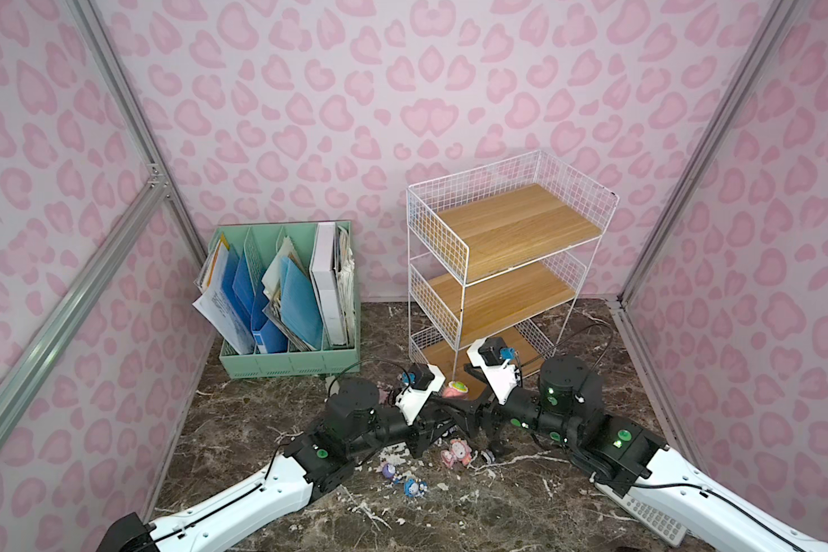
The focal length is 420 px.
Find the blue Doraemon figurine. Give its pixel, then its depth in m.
(413, 488), 0.860 m
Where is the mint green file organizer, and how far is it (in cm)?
(301, 362), 103.1 cm
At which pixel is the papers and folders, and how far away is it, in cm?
(294, 307), 95.7 cm
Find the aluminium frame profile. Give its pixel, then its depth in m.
(50, 345), 0.631 m
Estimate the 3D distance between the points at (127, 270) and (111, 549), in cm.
63.5
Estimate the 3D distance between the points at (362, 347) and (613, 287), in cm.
76.2
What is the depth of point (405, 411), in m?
0.65
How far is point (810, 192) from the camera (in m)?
0.72
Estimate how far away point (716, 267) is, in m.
0.94
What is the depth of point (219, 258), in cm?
97.2
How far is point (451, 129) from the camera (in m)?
0.91
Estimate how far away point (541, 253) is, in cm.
73.7
